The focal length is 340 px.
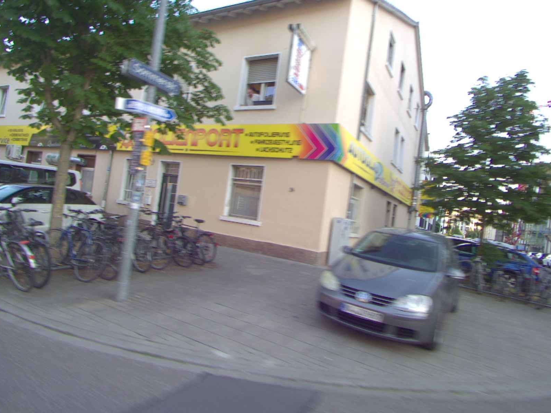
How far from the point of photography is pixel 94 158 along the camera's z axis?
50.3ft

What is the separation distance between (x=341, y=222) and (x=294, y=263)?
6.05 feet

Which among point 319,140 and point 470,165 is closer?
point 319,140

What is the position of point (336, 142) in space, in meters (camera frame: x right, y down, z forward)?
(1.72, -1.73, 9.54)

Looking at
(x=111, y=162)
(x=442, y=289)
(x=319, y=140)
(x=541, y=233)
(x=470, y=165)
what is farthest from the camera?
(x=541, y=233)

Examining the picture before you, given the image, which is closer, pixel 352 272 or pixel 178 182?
pixel 352 272

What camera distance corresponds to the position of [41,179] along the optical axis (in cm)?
1116

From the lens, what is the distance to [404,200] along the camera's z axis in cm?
1918

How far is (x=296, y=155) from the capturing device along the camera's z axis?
33.3 feet

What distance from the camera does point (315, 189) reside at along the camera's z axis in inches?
387

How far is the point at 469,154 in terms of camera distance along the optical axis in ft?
34.7

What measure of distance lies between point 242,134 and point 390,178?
791cm

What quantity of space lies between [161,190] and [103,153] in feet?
12.3

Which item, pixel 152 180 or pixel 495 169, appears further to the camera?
pixel 152 180

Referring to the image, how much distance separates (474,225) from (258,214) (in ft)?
27.3

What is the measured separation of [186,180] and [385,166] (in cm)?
864

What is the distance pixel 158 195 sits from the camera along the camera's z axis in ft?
43.9

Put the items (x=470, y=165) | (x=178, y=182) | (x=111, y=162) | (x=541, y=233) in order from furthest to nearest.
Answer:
(x=541, y=233)
(x=111, y=162)
(x=178, y=182)
(x=470, y=165)

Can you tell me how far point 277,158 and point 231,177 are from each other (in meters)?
1.99

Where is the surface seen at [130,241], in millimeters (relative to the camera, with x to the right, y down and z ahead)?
(-2056, 487, 4958)

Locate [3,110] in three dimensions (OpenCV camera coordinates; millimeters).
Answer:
(-15567, -5284, 20623)

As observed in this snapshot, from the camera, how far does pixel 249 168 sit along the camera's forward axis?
11.4m

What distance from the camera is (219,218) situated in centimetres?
1159
